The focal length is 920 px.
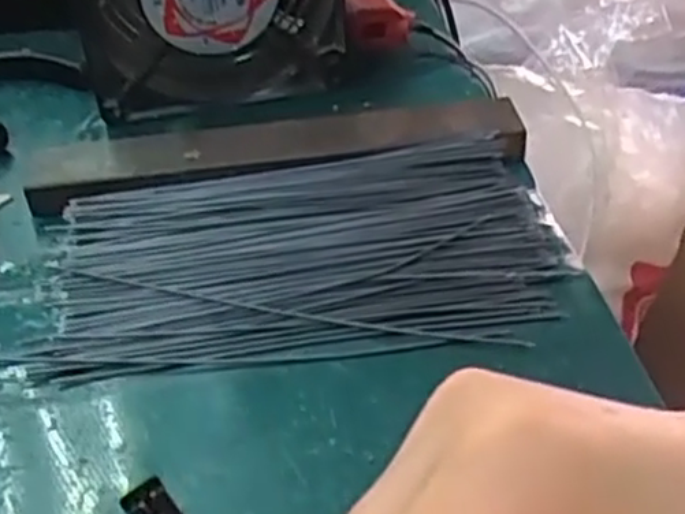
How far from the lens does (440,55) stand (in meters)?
0.463

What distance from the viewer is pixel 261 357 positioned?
12.38 inches

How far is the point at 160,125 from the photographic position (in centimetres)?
43.9

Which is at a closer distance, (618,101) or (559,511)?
(559,511)

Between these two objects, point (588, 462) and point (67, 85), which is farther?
point (67, 85)

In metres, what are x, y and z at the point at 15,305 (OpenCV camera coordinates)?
(-0.121, 0.018, 0.340)

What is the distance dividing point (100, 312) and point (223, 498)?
0.292 feet

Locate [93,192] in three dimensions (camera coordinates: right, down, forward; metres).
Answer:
(-0.102, -0.026, 0.375)

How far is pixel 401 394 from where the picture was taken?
0.987 ft

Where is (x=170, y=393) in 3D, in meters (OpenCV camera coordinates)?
(-0.057, 0.045, 0.305)

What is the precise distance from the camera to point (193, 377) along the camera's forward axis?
31.0cm

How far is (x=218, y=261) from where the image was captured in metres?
0.342

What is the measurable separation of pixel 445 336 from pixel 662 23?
0.616 meters

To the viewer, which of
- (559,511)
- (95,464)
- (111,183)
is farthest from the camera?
(111,183)

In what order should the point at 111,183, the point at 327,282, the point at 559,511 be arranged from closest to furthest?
the point at 559,511 → the point at 327,282 → the point at 111,183

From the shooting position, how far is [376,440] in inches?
11.32

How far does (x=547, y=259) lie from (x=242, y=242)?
0.374ft

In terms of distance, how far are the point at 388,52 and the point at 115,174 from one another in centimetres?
15.7

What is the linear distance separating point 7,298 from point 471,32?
86.0 centimetres

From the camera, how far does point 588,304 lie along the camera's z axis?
327 millimetres

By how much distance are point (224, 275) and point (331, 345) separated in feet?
0.166

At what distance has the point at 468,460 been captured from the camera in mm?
148

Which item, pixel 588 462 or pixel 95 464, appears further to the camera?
pixel 95 464
